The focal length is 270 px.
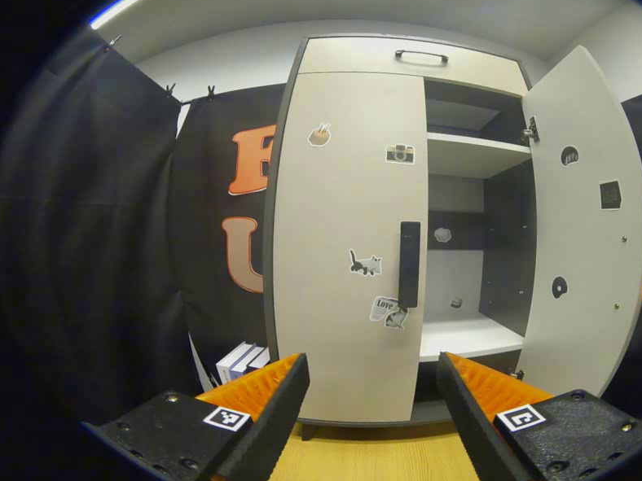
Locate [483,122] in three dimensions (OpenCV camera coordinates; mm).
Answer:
(449, -391, 568)

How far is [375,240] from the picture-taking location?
0.413 metres

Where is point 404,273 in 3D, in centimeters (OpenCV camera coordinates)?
(12.4, 5.7, 37.5)

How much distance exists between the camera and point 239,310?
1019 mm

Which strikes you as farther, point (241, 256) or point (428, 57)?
point (241, 256)

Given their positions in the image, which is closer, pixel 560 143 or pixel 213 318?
pixel 560 143

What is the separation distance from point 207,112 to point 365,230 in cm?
108.1

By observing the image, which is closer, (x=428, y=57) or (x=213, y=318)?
(x=428, y=57)

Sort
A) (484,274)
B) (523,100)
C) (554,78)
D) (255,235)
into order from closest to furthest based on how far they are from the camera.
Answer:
1. (554,78)
2. (523,100)
3. (484,274)
4. (255,235)

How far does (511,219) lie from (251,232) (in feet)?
2.866

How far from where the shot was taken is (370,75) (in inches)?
16.28

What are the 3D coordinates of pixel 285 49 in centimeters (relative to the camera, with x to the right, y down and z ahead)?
(-25.6, -110.7, 100.2)

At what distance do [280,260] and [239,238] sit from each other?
2.018 ft

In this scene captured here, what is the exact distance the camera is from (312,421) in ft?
1.476

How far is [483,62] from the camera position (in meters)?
0.371

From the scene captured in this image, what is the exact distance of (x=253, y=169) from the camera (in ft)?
3.218

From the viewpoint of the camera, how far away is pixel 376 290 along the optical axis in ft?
1.359

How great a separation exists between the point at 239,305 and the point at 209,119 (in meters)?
0.933

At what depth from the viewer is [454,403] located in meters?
0.090

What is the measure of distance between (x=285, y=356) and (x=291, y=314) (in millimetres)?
103

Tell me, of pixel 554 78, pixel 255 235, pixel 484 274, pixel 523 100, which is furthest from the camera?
pixel 255 235

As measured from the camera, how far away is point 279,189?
438 millimetres

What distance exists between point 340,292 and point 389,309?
0.088 meters
